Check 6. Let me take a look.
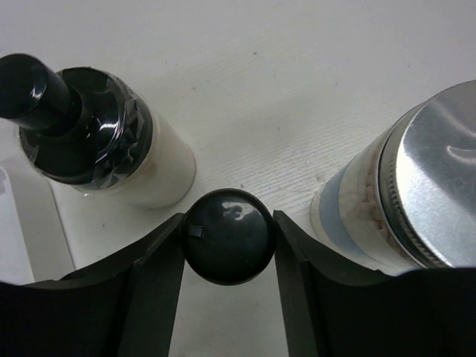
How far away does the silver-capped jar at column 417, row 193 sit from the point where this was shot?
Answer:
About 3.0 inches
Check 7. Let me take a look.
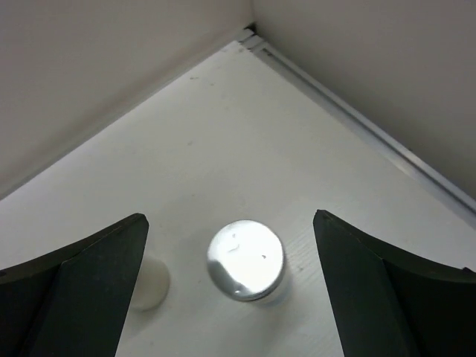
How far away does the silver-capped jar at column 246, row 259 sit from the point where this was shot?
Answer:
About 8.3 inches
